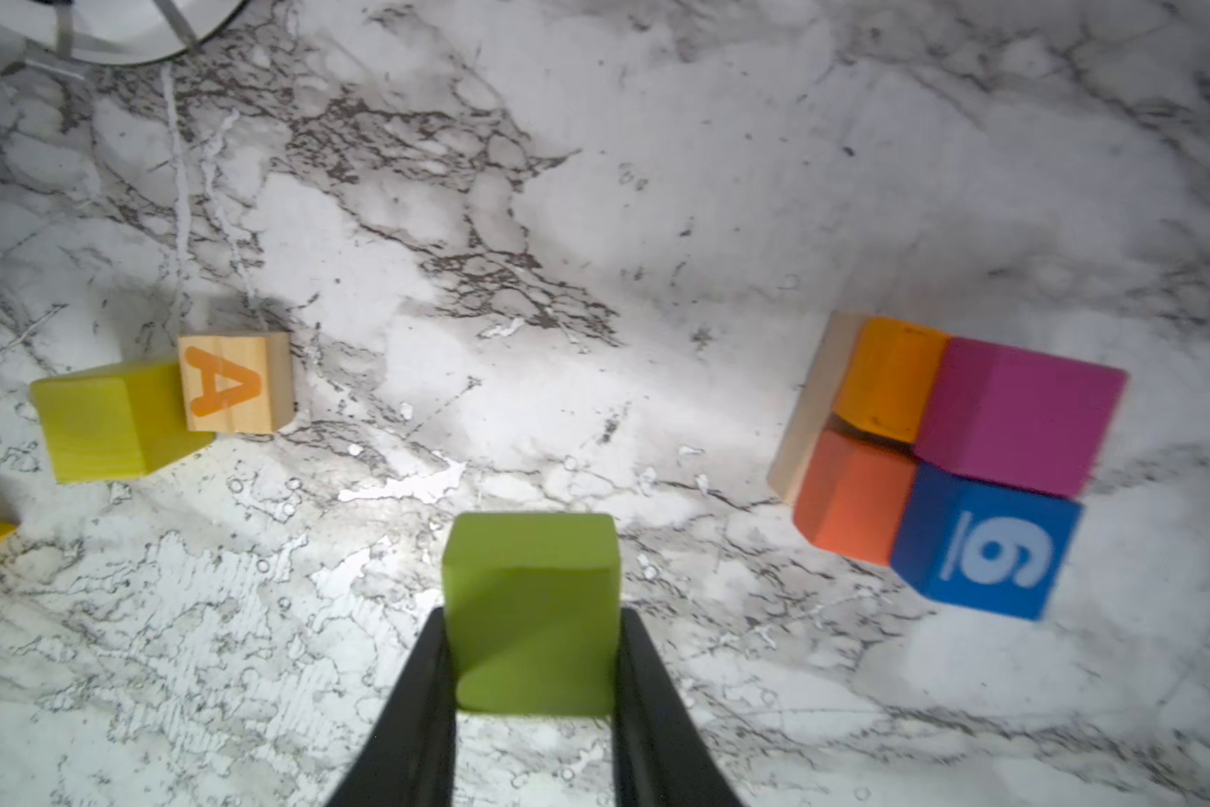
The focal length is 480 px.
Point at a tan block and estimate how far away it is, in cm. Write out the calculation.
Location: (235, 366)
Edge pixels: (235, 334), (238, 432)
Size in pixels = √((238 − 235)² + (432 − 334)²) = 98 px
Actual size ≈ 3.0 cm
Distance from the camera = focal length × actual size ÷ size in pixels = 480 × 3.0 ÷ 98 = 14.7 cm
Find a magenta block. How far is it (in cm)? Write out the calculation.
Location: (1018, 407)
Edge pixels: (1005, 484), (1033, 352)
Size in pixels = √((1033 − 1005)² + (484 − 352)²) = 135 px
Actual size ≈ 2.9 cm
Distance from the camera = focal length × actual size ÷ size in pixels = 480 × 2.9 ÷ 135 = 10.3 cm
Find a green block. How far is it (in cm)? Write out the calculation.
Location: (532, 566)
Edge pixels: (444, 612), (618, 615)
Size in pixels = √((618 − 444)² + (615 − 612)²) = 174 px
Actual size ≈ 3.0 cm
Distance from the camera = focal length × actual size ÷ size in pixels = 480 × 3.0 ÷ 174 = 8.3 cm
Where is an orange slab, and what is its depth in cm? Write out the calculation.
Location: (857, 481)
Edge pixels: (835, 552), (871, 444)
Size in pixels = √((871 − 835)² + (552 − 444)²) = 114 px
Actual size ≈ 3.0 cm
Distance from the camera = focal length × actual size ÷ size in pixels = 480 × 3.0 ÷ 114 = 12.6 cm
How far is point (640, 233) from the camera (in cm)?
15.0
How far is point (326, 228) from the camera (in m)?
0.156
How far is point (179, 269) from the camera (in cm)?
16.1
